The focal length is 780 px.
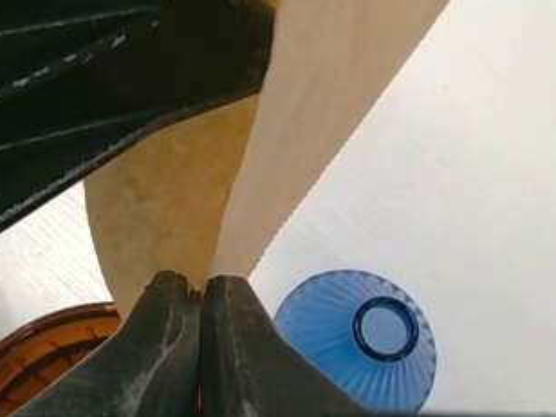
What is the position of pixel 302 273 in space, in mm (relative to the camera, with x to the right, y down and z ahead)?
(13, 37, 456)

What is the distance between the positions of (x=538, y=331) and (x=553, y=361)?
18 mm

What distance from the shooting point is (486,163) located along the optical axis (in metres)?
0.49

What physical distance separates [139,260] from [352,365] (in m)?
0.26

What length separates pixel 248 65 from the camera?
12.3 cm

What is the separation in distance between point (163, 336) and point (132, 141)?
0.03 metres

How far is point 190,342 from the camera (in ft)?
0.36

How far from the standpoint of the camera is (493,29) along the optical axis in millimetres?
524

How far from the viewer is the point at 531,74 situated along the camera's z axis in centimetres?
51.6

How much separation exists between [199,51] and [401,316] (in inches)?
11.01

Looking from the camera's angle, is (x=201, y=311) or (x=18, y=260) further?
(x=18, y=260)

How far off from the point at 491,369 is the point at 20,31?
0.40 meters

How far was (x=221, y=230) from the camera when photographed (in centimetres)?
12.3

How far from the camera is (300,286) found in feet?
1.48

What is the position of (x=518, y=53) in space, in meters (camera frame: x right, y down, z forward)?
(0.156, -0.102, 0.520)

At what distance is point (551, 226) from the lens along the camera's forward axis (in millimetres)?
483

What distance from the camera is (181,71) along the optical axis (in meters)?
0.12

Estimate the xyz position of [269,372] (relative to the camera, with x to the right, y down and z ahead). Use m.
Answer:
(-0.001, 0.020, 0.095)

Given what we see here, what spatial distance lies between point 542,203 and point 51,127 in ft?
1.39
